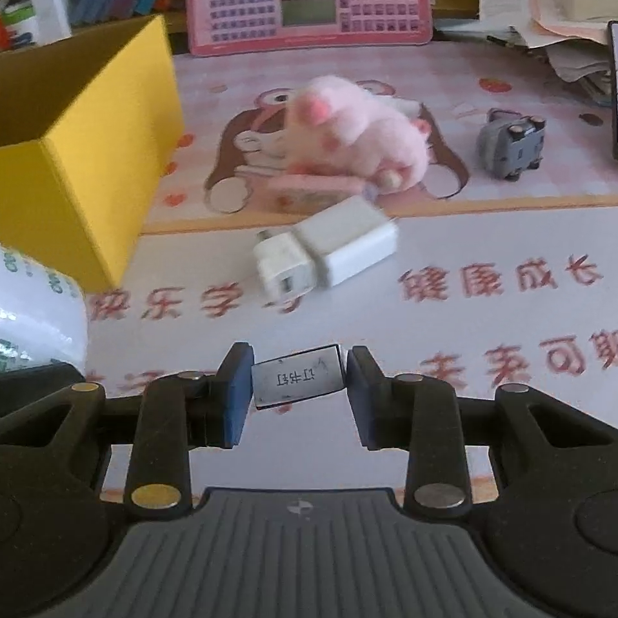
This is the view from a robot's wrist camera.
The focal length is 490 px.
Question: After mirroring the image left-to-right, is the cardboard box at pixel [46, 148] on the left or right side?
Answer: right

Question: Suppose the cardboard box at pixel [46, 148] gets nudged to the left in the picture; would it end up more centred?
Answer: no

